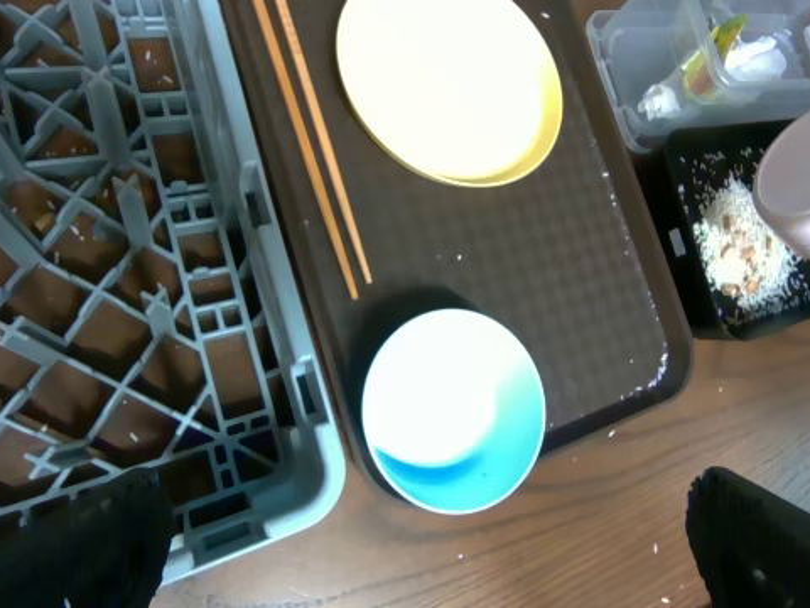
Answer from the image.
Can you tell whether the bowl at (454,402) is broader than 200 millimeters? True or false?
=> False
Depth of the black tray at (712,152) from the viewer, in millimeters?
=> 528 millimeters
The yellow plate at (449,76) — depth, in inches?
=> 16.7 inches
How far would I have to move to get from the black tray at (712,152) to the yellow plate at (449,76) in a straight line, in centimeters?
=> 28.2 centimeters
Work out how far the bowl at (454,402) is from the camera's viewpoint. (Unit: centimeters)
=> 36.9 centimeters
